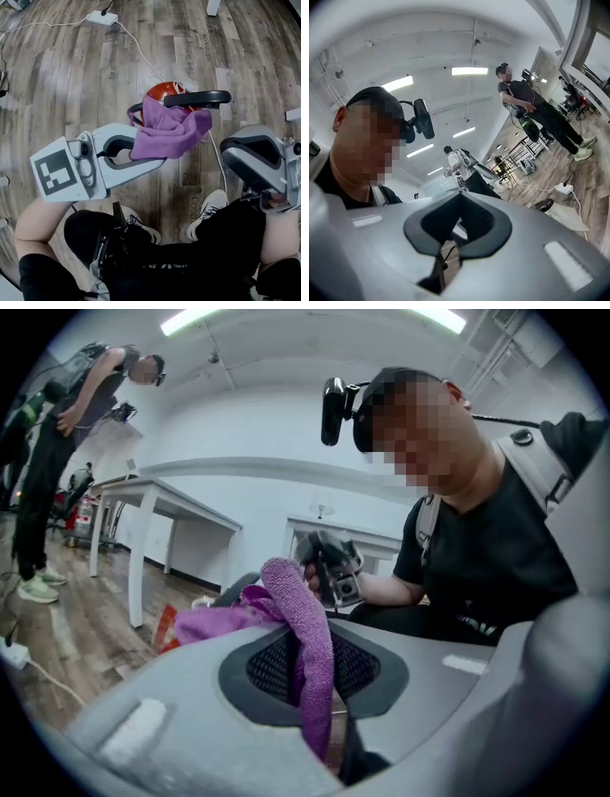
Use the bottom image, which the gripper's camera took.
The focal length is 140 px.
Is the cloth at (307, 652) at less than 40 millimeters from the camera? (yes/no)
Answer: no
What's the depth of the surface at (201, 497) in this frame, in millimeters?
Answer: About 1373 millimeters.
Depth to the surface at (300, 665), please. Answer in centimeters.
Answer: It's about 8.7 centimeters away.
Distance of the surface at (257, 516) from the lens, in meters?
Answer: Estimated at 1.347 meters.
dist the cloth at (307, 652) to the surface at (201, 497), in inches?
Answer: 73.8 inches
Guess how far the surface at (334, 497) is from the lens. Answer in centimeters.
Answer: Close to 133.7 centimeters.
